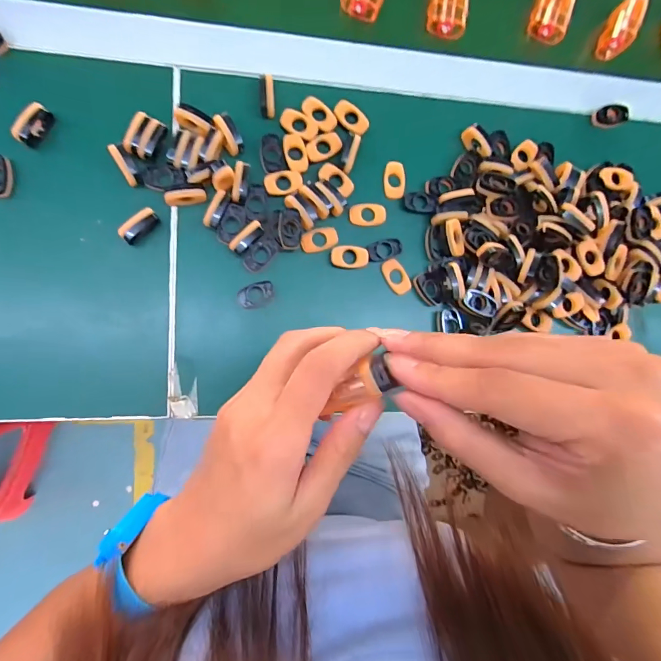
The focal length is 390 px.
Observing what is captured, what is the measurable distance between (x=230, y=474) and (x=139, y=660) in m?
0.09

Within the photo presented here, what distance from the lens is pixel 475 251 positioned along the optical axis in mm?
355

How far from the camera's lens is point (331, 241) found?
346mm

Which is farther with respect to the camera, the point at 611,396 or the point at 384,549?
the point at 384,549

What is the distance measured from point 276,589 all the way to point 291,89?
393mm

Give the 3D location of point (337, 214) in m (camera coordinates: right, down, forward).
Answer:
(0.005, -0.101, 0.340)

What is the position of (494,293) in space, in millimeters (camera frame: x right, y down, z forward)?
(147, -33, 362)

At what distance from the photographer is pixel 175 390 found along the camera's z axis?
0.31m

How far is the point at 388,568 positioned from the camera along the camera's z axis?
0.21m

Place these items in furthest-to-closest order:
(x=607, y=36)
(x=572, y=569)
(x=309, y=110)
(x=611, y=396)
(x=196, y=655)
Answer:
(x=607, y=36) > (x=309, y=110) > (x=572, y=569) > (x=196, y=655) > (x=611, y=396)

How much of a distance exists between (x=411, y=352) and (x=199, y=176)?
0.24 meters

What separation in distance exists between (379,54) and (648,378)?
47.5 cm

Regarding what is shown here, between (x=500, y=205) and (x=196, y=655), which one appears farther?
(x=500, y=205)

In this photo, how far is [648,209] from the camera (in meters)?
0.39

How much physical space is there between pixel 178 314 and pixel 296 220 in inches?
5.03

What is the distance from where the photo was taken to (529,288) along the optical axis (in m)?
0.37

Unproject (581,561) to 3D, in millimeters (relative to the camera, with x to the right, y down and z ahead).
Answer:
(179, 166, 291)

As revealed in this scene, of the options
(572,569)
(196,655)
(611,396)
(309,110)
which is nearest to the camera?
(611,396)

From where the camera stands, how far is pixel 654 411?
4.92 inches

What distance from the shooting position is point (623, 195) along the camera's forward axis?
1.320 ft

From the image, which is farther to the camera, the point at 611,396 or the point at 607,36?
the point at 607,36

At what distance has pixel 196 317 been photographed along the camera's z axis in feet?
1.07

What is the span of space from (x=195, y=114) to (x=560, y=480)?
1.142ft
